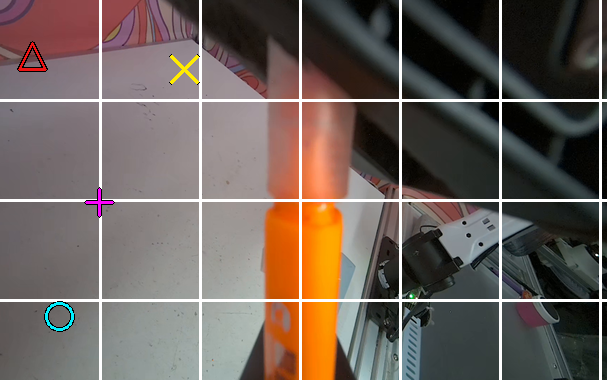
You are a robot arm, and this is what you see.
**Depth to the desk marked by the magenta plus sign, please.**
324mm

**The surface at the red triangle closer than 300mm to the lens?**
No

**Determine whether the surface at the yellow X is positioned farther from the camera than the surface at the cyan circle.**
Yes

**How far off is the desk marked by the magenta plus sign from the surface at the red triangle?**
338mm

